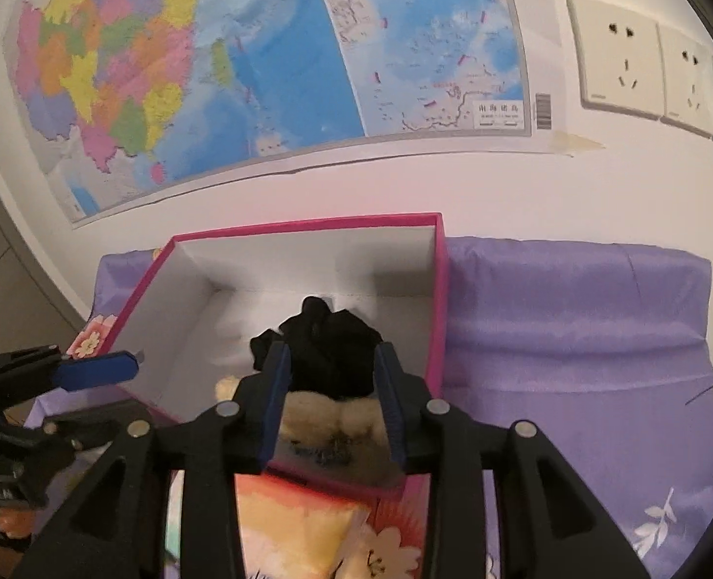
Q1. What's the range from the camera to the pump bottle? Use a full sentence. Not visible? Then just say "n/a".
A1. n/a

Q2. Is the surface at (x=295, y=325) nearer than 10 centimeters to the camera or not? Reply YES or NO.
A2. NO

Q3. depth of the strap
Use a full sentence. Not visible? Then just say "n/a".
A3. n/a

Q4. Distance of the box at (x=436, y=287) from the lens? Use a full sentence. Not visible? Then just say "n/a".
A4. Relative to the camera, the box at (x=436, y=287) sits at a depth of 16.6 centimeters.

Q5. Depth estimate for the black scrunchie, please. Use a full sentence. Not visible? Then just say "n/a".
A5. Seen from the camera, the black scrunchie lies at a depth of 20.2 centimeters.

